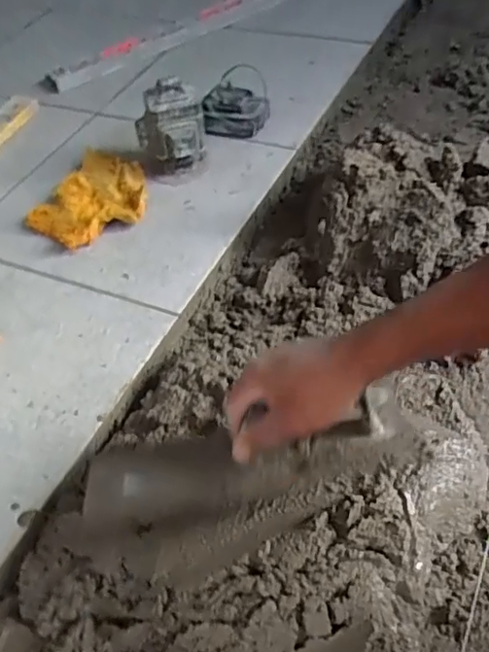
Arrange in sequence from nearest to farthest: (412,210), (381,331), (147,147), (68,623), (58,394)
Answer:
(381,331), (68,623), (58,394), (412,210), (147,147)

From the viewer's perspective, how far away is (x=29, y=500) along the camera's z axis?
0.569 meters

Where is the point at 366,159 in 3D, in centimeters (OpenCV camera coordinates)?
(15.2, -20.6, 75.7)

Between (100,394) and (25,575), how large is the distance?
0.214 meters

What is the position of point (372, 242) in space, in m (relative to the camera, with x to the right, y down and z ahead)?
(0.162, -0.103, 0.752)

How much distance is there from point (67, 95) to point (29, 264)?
0.485 metres

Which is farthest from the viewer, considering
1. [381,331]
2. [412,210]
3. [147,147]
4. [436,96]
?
[436,96]

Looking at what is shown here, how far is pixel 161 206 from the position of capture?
2.910 feet

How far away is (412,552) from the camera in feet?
1.629

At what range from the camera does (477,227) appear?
2.411ft

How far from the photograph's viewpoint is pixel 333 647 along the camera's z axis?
446 millimetres

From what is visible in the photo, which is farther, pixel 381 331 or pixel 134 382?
pixel 134 382

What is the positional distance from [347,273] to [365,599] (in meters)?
0.428

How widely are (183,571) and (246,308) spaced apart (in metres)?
0.381

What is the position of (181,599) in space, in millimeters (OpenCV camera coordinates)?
(-54, 235, 470)

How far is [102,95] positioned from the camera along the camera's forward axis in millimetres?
1146

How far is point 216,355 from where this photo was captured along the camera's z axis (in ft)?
2.192

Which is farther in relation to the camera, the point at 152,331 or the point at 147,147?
the point at 147,147

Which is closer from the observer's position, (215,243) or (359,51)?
(215,243)

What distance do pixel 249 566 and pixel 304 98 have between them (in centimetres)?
107.6

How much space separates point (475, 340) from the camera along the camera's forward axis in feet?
1.362

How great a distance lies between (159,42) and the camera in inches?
48.30

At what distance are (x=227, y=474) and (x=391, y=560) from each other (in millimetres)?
166
